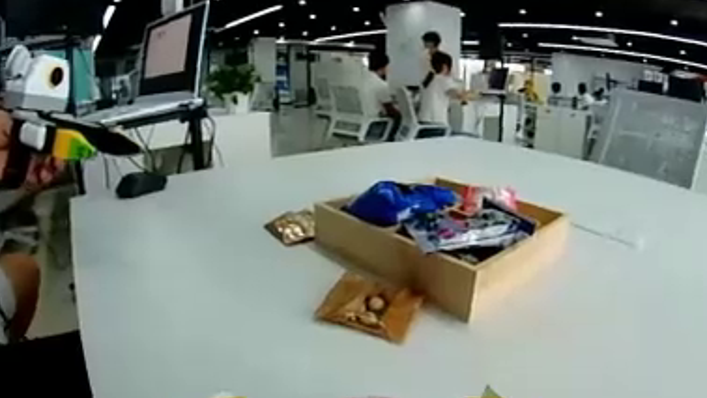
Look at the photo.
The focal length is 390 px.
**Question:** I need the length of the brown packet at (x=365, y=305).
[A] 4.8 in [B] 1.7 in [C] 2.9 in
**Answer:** [C]

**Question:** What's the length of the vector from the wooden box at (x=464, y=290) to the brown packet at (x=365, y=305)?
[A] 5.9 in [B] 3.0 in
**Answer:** [B]

